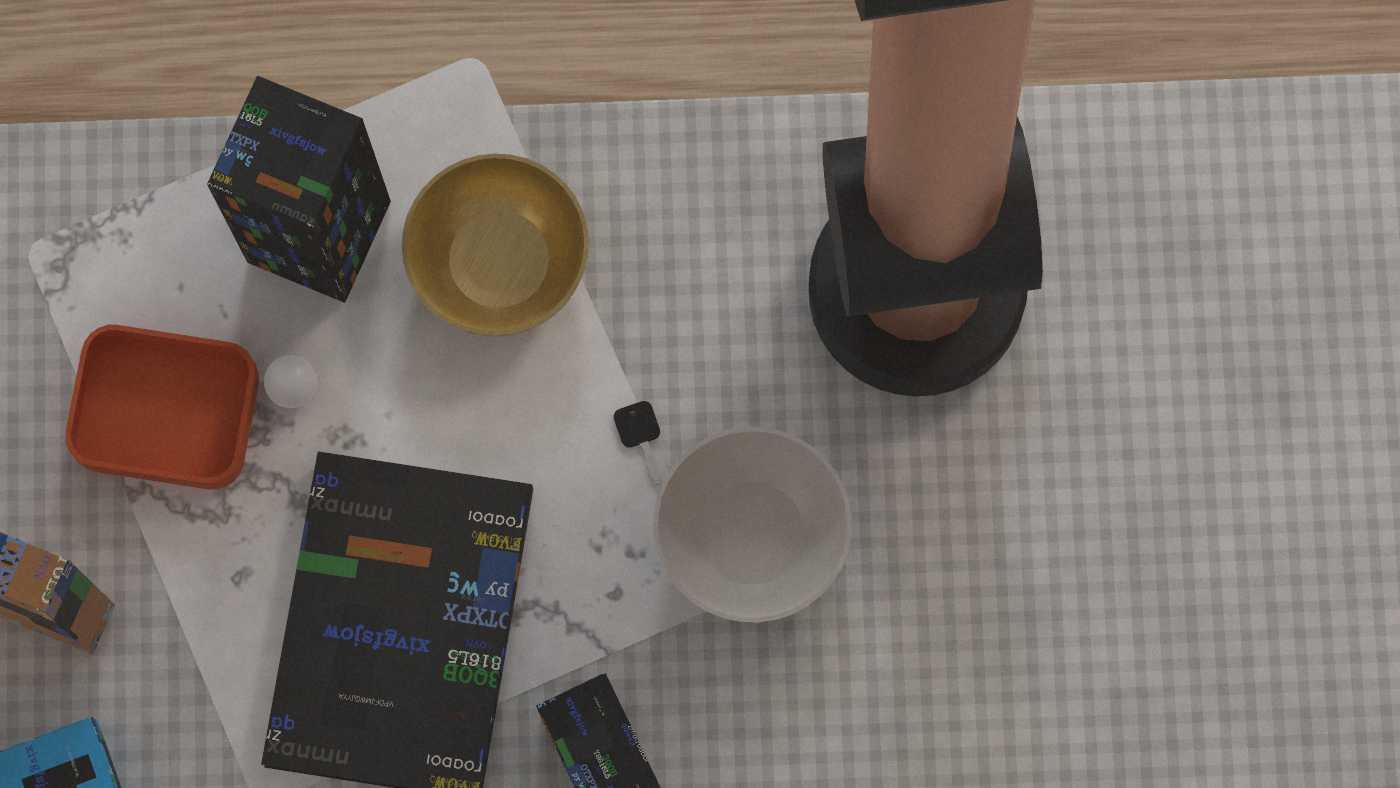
Question: From the camera, how far is the surface at <182, 704>? Answer in feet. Round it. Digits only.
Answer: 8

Question: Is distance camera to the bowl at <495, 244> smaller than 20 feet? Reply YES or NO.
Answer: YES

Question: Tell me how far it is between the surface at <182, 704> and the box at <300, 188>. Answer in feet. Round it. Digits only.
Answer: 1

Question: How far does the camera sit from the tray at <162, 407>? Answer in feet. Round it. Digits only.
Answer: 8

Question: Does the surface at <109, 431> lie farther from the camera than the surface at <949, 137>? Reply YES or NO.
Answer: YES

Question: Between the bowl at <495, 244> and the surface at <856, 77>, what's the distance? Answer in feet. Round it. Digits only.
Answer: 3

